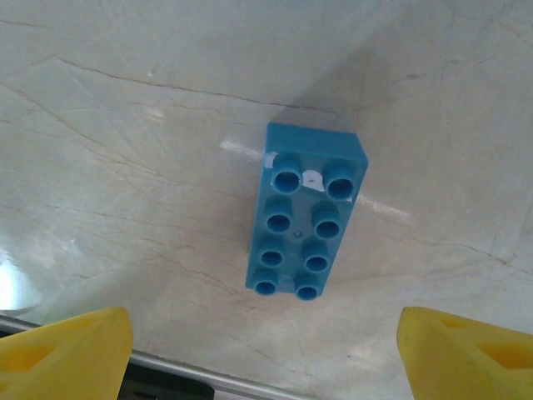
**I need the width of the blue lego. I need it in m.**
I'd say 0.030 m.

**Need depth of the blue lego from the camera. I need it in m.**
It's 0.098 m away.

**What is the length of the blue lego at its widest or tallest, whichever is longer in m?**
Roughly 0.062 m at its longest.

